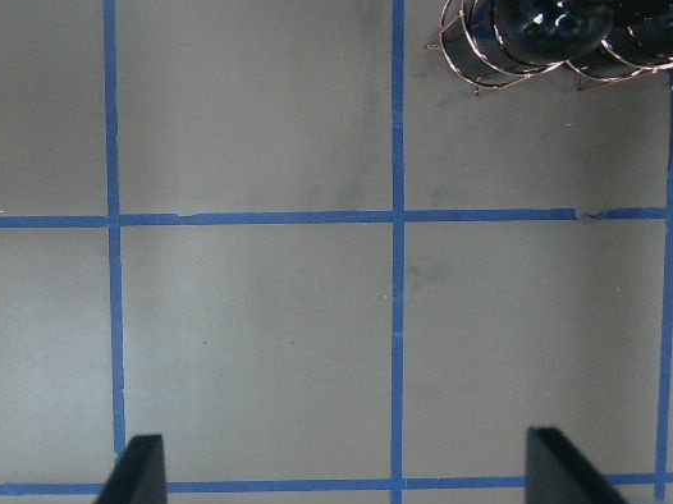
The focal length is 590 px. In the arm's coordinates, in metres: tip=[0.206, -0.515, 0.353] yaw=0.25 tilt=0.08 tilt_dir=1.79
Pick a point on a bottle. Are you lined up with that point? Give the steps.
Bottle: pixel (550, 9)
Going straight down, the gripper lands at: (311, 285)
Gap right in the picture ≈ 0.131 m
Gap up in the picture ≈ 0.174 m
Picture right, in the arm's axes = (cos(yaw), sin(yaw)) = (cos(0.25), sin(0.25)) = (0.969, 0.247)
Picture up, in the arm's axes = (-sin(yaw), cos(yaw)) = (-0.247, 0.969)
Move = gap right × picture right + gap up × picture up = 0.131 × (0.969, 0.247) + 0.174 × (-0.247, 0.969) = (0.084, 0.201) m
New position = tip + move = (0.206, -0.515) + (0.084, 0.201) = (0.290, -0.314) m
Length of the move = √(0.084² + 0.201²) = 0.218 m
Lined up (within 0.02 m)? 0.218 ≥ 0.02, so no
